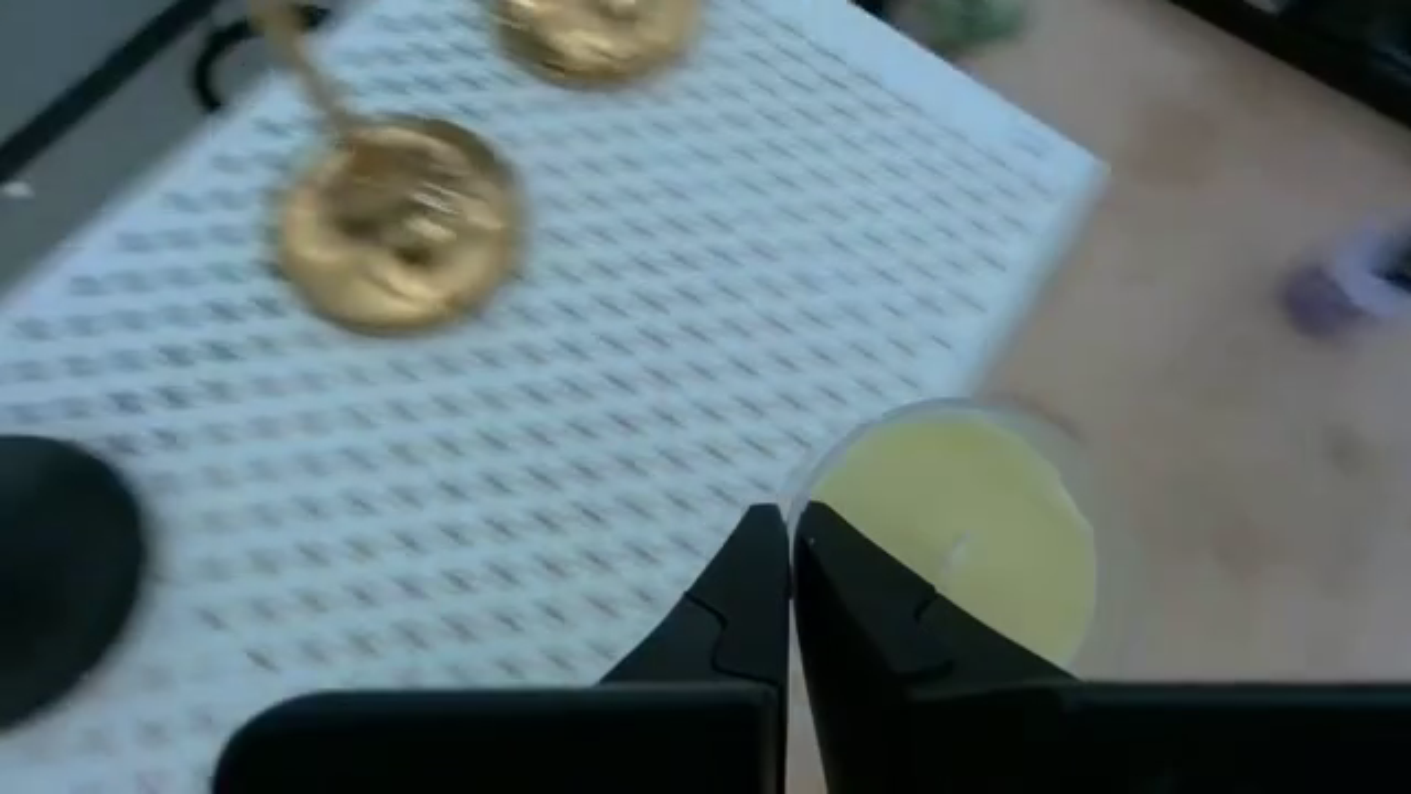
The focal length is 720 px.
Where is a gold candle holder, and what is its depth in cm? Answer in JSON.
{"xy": [596, 43], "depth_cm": 21.4}
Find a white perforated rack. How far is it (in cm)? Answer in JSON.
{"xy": [448, 503], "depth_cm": 17.8}
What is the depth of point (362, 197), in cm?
18.6
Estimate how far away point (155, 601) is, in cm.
16.6
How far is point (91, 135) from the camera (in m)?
1.247
